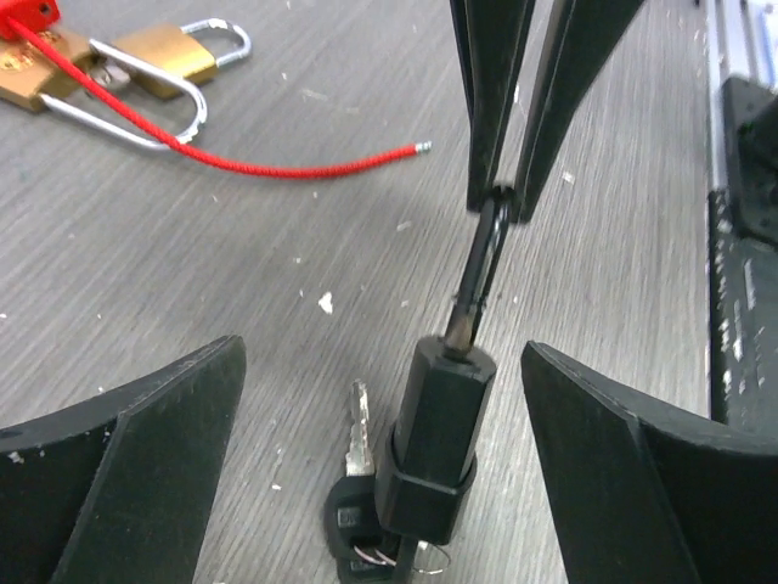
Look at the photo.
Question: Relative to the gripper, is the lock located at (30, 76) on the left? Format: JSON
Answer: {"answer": true}

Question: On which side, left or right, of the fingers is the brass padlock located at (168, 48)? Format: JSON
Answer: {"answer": "left"}

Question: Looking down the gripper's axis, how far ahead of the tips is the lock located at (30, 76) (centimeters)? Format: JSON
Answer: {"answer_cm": 16.0}

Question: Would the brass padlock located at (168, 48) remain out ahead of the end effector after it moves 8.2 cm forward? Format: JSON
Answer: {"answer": true}

